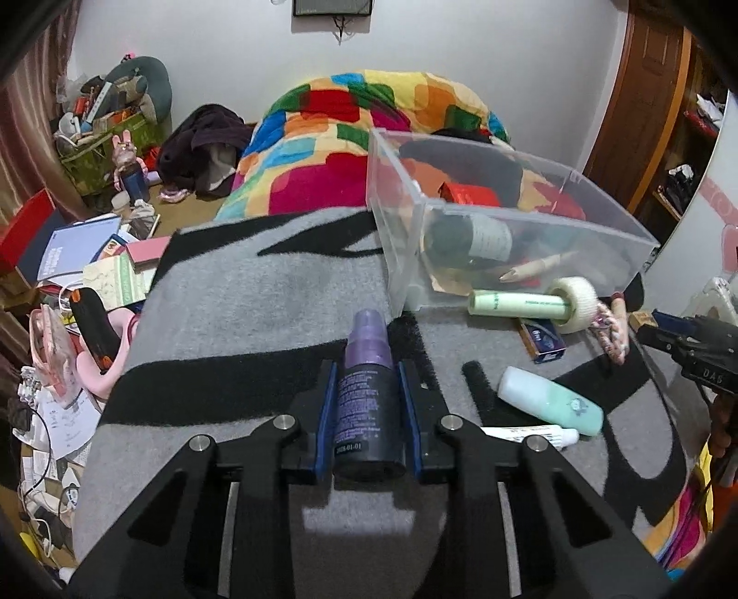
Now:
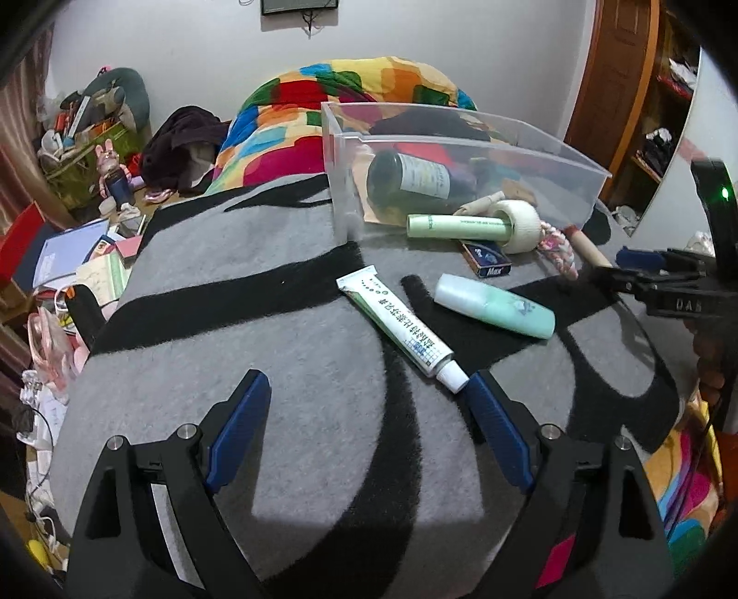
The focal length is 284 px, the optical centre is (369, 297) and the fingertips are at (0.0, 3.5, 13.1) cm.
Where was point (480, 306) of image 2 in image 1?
[542, 406]
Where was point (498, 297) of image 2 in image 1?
[559, 397]
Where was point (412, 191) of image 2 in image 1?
[478, 256]
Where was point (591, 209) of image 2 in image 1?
[634, 275]
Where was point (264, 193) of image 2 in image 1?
[304, 235]
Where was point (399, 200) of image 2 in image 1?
[462, 263]
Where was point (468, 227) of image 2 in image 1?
[531, 308]
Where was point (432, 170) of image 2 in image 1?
[499, 232]
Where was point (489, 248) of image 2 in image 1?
[546, 329]
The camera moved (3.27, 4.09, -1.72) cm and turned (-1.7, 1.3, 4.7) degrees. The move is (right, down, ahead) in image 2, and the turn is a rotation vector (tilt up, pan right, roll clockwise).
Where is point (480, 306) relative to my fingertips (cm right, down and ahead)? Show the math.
In image 1: (542, 406)
Lens distortion: too large to triangulate
Estimated depth ≈ 13.9 cm
Right of the camera ≈ 5.8 cm
Down from the camera ≈ 0.4 cm
Offset = (right, down, depth) − fingertips = (5.8, 0.4, 13.9) − (0.0, 3.5, 13.1) = (5.8, -3.1, 0.8) cm
Between the fingers? no
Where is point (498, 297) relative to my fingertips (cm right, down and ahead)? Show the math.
In image 1: (559, 397)
Lens distortion: too large to triangulate
Estimated depth ≈ 14.2 cm
Right of the camera ≈ 7.0 cm
Down from the camera ≈ 0.0 cm
Offset = (right, down, depth) − fingertips = (7.0, 0.0, 14.2) − (0.0, 3.5, 13.1) = (7.0, -3.5, 1.1) cm
Between the fingers? no
